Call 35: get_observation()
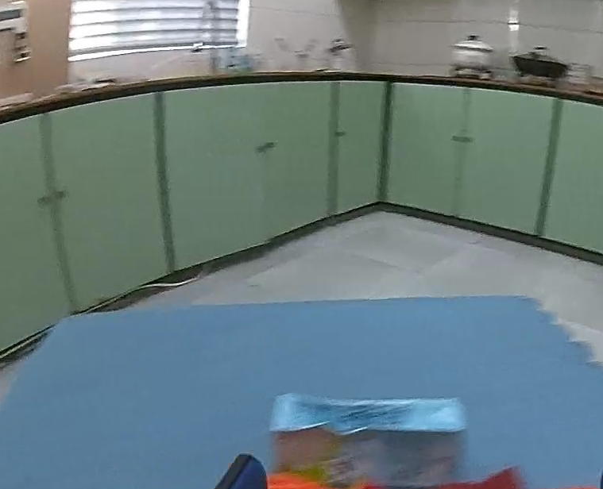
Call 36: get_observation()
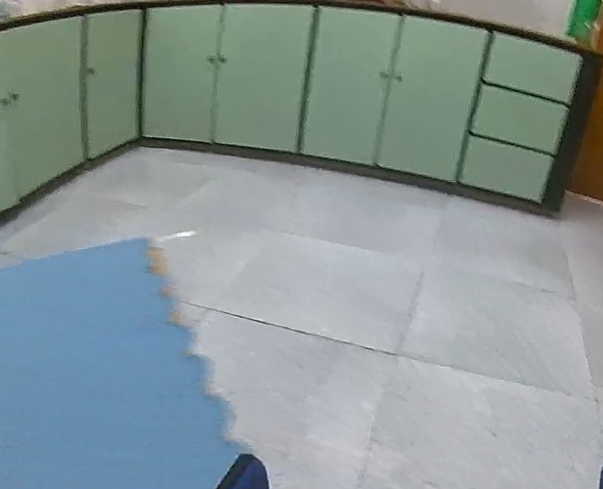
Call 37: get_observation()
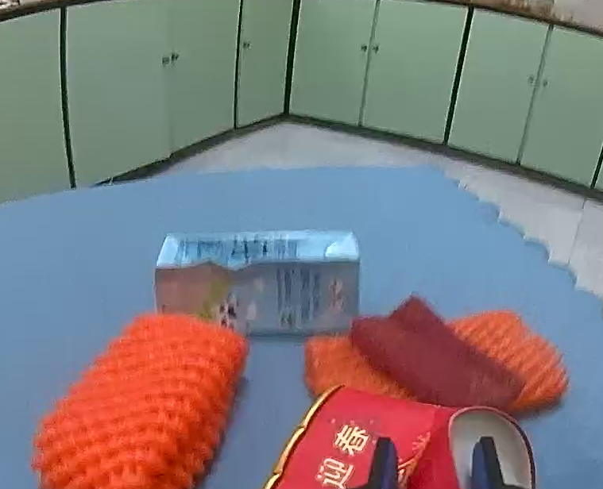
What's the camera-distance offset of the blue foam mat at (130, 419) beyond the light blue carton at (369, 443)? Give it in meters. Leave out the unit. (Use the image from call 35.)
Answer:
0.08
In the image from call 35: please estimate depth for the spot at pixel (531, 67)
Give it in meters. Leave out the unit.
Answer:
2.15
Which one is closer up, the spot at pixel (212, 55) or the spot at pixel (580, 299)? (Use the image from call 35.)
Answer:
spot at pixel (580, 299)
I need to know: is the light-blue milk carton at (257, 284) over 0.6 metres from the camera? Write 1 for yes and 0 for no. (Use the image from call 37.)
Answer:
0
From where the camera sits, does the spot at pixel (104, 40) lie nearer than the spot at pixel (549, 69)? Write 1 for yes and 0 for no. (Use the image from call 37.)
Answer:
1
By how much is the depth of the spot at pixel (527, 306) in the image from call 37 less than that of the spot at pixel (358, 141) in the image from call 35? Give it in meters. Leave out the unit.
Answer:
2.22
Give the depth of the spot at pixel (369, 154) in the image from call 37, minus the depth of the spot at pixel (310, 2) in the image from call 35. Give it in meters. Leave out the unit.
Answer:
-0.45
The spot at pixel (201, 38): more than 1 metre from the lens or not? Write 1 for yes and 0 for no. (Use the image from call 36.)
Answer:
1
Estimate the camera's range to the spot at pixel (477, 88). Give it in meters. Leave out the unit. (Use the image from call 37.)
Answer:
2.07
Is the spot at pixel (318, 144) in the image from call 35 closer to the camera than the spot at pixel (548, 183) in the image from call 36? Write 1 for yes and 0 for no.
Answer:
0
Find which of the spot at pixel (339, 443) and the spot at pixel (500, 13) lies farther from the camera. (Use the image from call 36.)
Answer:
spot at pixel (500, 13)
